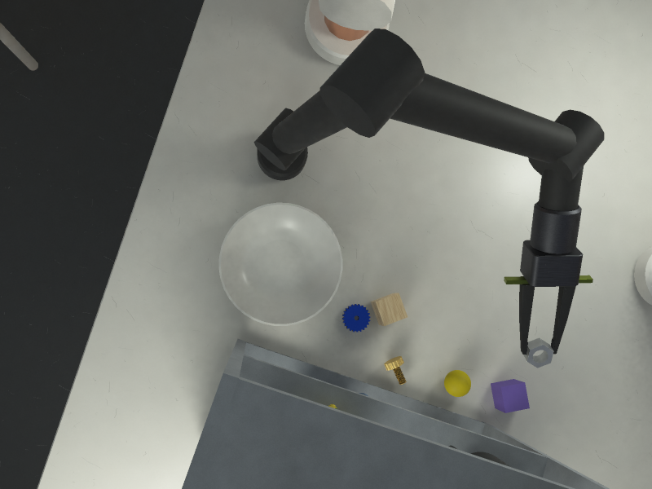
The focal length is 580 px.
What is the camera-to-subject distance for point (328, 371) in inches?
33.85

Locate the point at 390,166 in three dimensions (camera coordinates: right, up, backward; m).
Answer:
(0.102, 0.122, -0.914)

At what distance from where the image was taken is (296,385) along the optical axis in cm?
66.4

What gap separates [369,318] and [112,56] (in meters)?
1.146

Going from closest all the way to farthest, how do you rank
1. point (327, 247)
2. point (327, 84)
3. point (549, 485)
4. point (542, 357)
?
1. point (327, 84)
2. point (549, 485)
3. point (542, 357)
4. point (327, 247)

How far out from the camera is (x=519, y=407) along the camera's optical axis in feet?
2.835

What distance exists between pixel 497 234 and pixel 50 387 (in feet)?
3.921

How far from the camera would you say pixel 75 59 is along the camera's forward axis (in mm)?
1575

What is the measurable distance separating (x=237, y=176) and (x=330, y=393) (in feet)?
1.233

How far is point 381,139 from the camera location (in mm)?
916

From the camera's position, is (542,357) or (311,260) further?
(311,260)

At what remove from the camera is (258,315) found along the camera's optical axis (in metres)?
0.835

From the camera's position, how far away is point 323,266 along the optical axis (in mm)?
871

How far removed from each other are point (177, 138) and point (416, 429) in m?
0.539

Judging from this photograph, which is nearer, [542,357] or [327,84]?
[327,84]

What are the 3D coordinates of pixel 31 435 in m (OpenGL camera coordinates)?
(-0.749, -0.486, -1.476)

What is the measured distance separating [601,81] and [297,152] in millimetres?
553

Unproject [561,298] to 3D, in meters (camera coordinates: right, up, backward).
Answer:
(0.300, -0.069, -0.739)

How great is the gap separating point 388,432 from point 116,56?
143.8 centimetres

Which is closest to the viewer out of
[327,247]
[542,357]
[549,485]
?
[549,485]

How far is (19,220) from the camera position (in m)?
1.519

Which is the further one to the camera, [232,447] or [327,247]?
[327,247]

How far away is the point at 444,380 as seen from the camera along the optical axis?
877mm
